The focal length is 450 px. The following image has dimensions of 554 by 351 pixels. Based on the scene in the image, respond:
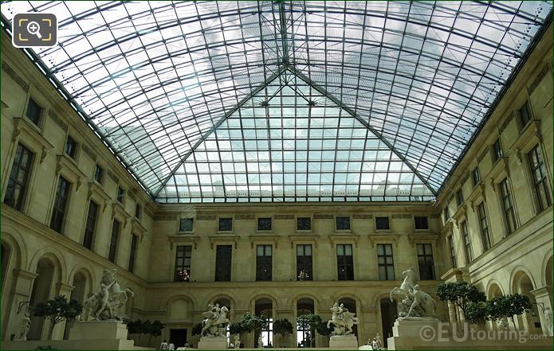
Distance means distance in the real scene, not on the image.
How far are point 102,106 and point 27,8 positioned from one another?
10568 mm

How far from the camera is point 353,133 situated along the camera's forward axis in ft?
147

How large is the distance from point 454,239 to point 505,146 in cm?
1399

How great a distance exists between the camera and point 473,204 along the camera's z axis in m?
35.2

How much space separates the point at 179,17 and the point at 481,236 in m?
26.6

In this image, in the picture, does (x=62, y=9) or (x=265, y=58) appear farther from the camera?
(x=265, y=58)

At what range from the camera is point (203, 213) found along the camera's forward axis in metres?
47.7

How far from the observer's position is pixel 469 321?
31719 mm

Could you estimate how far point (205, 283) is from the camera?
146 feet

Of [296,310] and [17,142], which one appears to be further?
[296,310]

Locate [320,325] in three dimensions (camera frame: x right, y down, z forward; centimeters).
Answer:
(366, 1258, 3800)

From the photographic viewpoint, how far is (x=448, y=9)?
27.2 m

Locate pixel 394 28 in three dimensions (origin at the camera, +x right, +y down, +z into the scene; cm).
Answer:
(795, -993, 3064)

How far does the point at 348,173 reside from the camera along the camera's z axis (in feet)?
157

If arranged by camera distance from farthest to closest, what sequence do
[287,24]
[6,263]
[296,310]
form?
[296,310]
[287,24]
[6,263]

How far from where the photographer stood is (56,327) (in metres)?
28.4

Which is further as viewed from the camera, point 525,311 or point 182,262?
point 182,262

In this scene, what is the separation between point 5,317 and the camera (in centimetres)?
2323

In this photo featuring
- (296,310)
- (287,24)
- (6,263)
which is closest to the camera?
(6,263)

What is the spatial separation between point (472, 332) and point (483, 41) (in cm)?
1735

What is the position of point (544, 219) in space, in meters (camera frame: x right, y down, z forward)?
(14.15, 2.32, 24.03)

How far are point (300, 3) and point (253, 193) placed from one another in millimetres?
23334

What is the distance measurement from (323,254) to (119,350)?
28.2m
